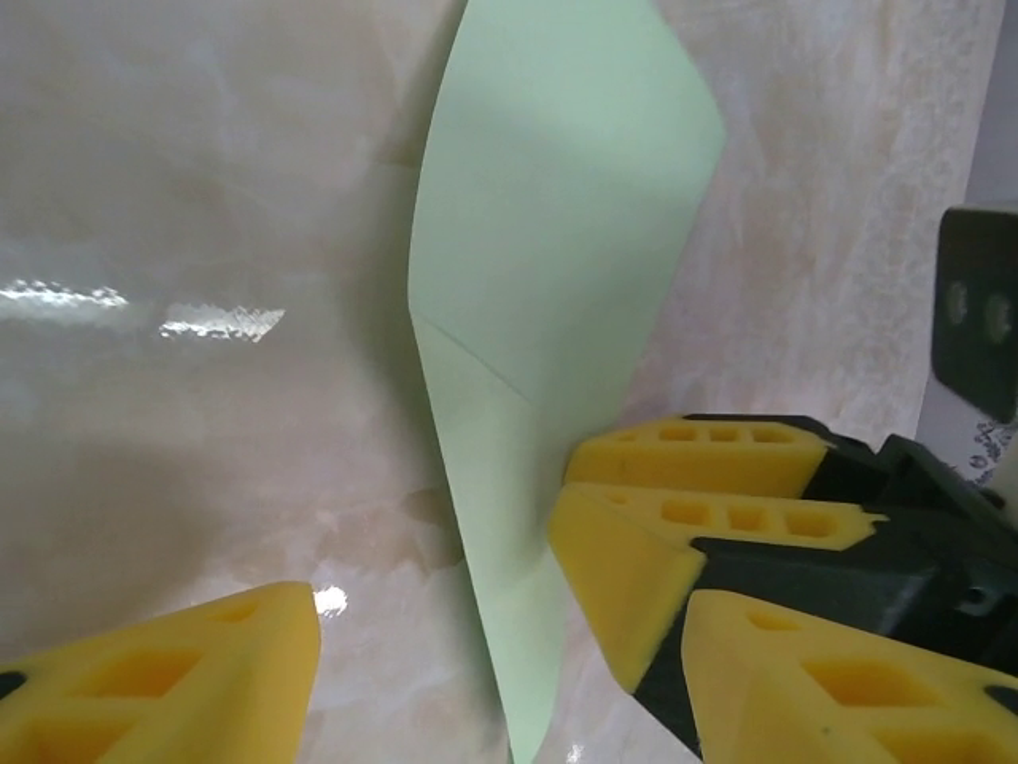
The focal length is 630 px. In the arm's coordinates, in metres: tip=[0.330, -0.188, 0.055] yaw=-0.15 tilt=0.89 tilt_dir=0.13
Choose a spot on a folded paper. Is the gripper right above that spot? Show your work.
Folded paper: at (549, 239)
Where the gripper would land: (339, 532)
Offset right in the picture ≈ 0.058 m
Offset up in the picture ≈ 0.054 m
Picture right, in the arm's axes = (cos(yaw), sin(yaw)) = (cos(-0.15), sin(-0.15)) = (0.989, -0.149)
Picture up, in the arm's axes = (-sin(yaw), cos(yaw)) = (0.149, 0.989)
Move = offset right × picture right + offset up × picture up = 0.058 × (0.989, -0.149) + 0.054 × (0.149, 0.989) = (0.065, 0.045) m
New position = tip + move = (0.330, -0.188) + (0.065, 0.045) = (0.395, -0.143) m
Distance to move = √(0.065² + 0.045²) = 0.079 m
Lined up (within 0.02 m)? 0.079 ≥ 0.02, so no
